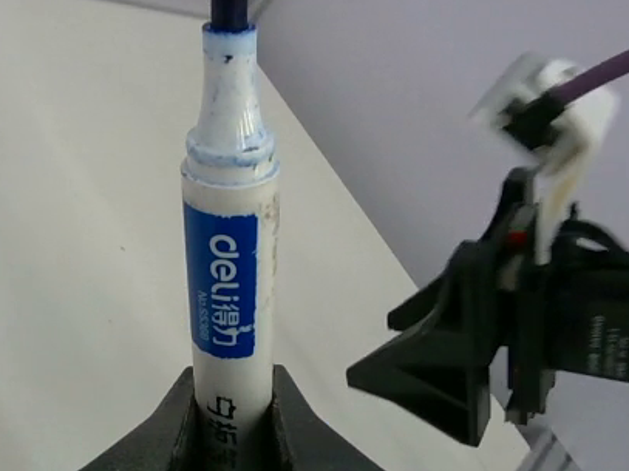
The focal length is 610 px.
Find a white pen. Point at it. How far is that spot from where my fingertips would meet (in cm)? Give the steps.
Where the fingertips would meet: at (232, 379), depth ≈ 14.9 cm
White pen: at (232, 166), depth ≈ 8.7 cm
Forward = object depth − fingertip depth = 8.7 − 14.9 = -6.2 cm
Right of the fingertips ≈ 0.1 cm
Down from the fingertips ≈ -3.8 cm
Total distance = √(forward² + right² + down²) = √((-6.2)² + 0.1² + (-3.8)²) = 7.3 cm
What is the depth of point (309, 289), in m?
0.64
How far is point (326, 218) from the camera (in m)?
0.74
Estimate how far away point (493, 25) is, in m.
0.72
